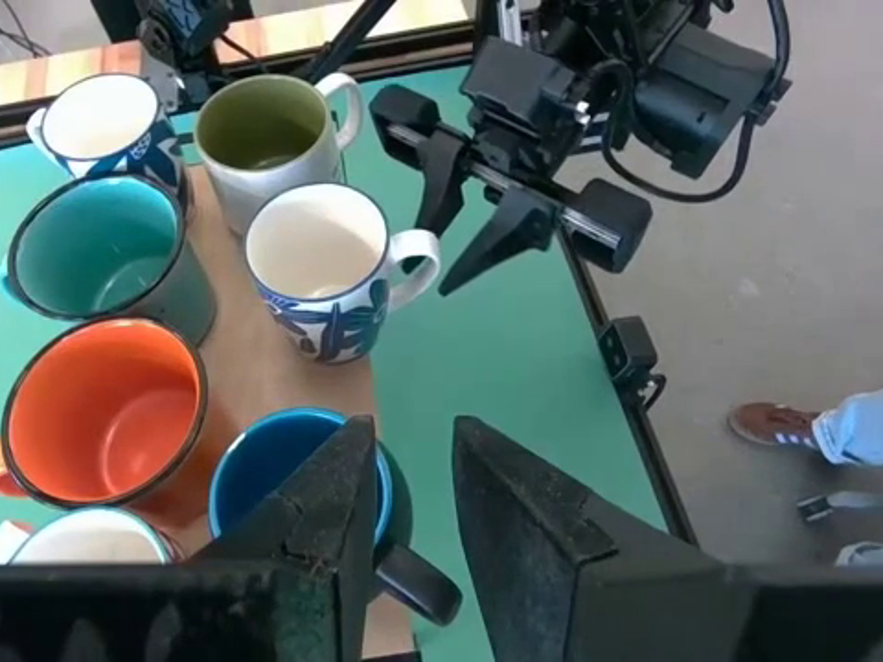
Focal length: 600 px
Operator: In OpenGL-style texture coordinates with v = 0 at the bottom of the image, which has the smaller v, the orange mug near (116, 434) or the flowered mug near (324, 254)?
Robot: the orange mug
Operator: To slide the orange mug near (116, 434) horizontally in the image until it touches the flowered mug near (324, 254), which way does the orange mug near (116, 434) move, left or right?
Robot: right
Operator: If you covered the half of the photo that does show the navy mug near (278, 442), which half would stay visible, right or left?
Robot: right
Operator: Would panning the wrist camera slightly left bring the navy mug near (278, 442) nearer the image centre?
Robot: yes
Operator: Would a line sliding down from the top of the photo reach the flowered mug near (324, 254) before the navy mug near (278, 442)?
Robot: yes
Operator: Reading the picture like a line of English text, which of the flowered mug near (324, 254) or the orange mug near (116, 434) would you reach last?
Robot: the flowered mug
